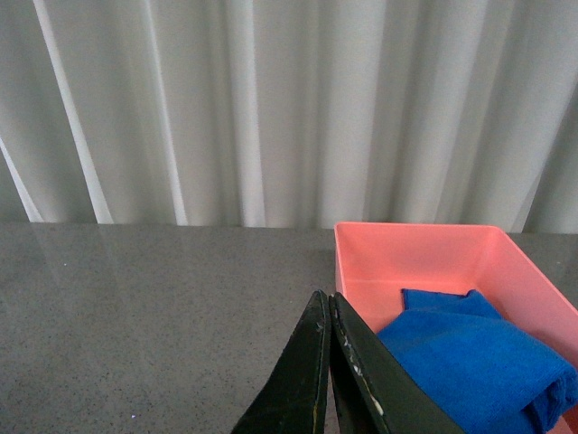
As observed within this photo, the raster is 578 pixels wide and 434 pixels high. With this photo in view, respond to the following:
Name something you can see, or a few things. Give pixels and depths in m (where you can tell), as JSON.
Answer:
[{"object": "towel", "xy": [473, 356], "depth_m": 0.349}, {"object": "bin", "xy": [415, 244]}]

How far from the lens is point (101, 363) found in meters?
0.437

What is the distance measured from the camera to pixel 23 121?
0.646 metres

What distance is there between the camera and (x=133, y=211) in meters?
0.746

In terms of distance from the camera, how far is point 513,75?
588 mm

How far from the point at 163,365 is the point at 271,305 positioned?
16.4 centimetres

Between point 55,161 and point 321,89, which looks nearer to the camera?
point 321,89

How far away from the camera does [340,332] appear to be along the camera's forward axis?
0.264 ft

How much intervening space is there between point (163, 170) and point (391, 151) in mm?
441

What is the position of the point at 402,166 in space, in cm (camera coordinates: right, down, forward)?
(22.0, -10.6, 69.7)

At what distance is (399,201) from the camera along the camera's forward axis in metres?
0.730

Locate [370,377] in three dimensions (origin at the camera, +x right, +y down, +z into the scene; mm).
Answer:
(15, 29, 67)

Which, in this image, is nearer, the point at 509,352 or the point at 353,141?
the point at 509,352

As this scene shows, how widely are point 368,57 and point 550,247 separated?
47.6cm

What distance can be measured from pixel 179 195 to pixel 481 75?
0.571 m

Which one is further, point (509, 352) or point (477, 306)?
point (477, 306)

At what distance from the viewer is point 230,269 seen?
0.600 metres

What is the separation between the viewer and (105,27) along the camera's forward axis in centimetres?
57.4
